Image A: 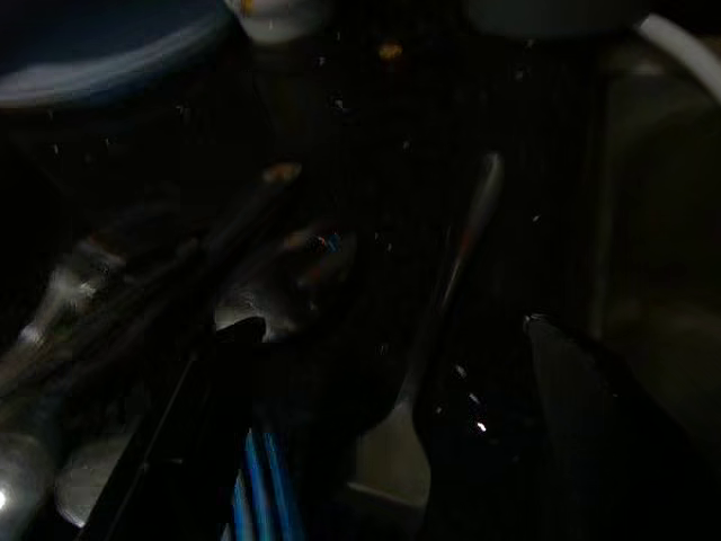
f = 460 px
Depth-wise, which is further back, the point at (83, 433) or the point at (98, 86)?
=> the point at (98, 86)
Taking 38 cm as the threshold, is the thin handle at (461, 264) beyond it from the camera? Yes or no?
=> no
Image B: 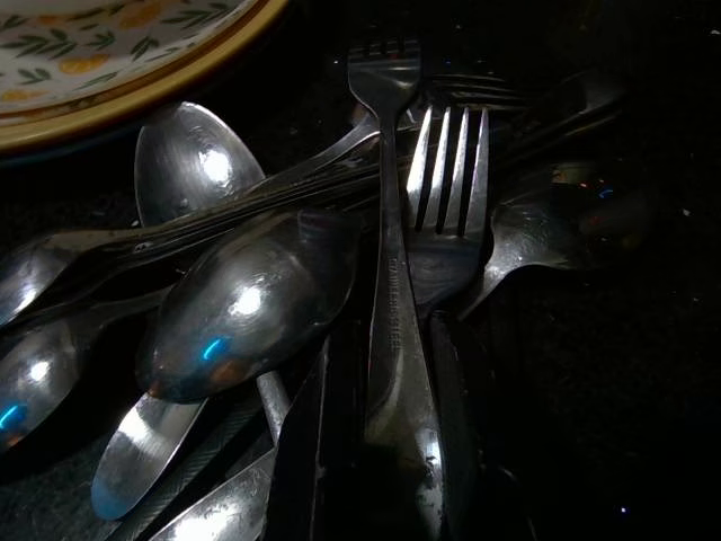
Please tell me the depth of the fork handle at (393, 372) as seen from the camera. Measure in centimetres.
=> 9.7 cm
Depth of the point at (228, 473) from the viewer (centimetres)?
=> 11.3 cm
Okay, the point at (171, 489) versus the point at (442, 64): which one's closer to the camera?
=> the point at (171, 489)
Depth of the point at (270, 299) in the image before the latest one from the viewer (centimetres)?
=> 16.7 cm
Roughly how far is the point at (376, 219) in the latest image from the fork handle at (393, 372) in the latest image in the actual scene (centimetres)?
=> 4.5 cm
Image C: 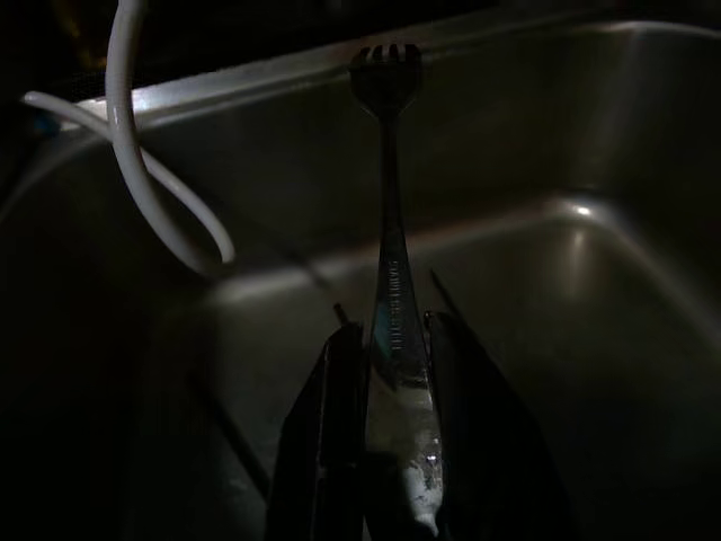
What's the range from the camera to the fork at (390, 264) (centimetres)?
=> 11.7 cm
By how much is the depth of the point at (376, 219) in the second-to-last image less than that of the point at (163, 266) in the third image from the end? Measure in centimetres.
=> 4.3 cm
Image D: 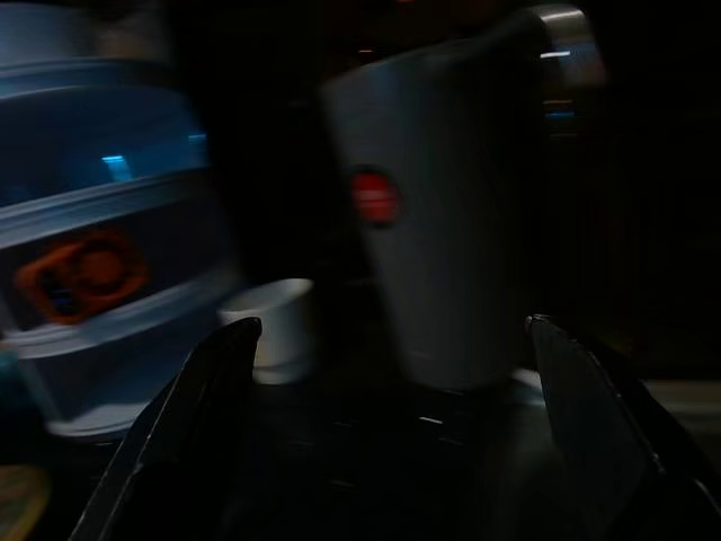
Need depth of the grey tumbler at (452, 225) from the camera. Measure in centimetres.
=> 30.1 cm
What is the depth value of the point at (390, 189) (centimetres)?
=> 30.7 cm
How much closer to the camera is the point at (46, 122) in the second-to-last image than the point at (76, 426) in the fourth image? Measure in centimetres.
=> 10.8 cm
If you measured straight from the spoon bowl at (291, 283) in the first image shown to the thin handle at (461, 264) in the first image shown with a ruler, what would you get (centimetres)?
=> 6.5 cm
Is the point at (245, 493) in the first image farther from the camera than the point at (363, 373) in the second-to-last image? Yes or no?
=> yes
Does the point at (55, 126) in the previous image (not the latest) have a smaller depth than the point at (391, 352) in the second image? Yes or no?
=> no
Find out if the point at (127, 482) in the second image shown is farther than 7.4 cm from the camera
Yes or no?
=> yes
